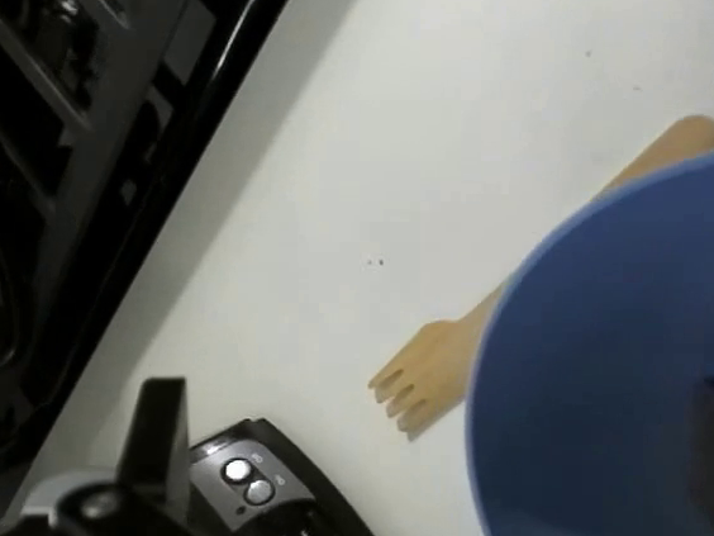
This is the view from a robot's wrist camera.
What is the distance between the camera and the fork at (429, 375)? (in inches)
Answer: around 13.8 inches
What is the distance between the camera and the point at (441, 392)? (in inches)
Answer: around 13.8 inches
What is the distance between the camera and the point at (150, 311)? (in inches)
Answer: around 17.6 inches
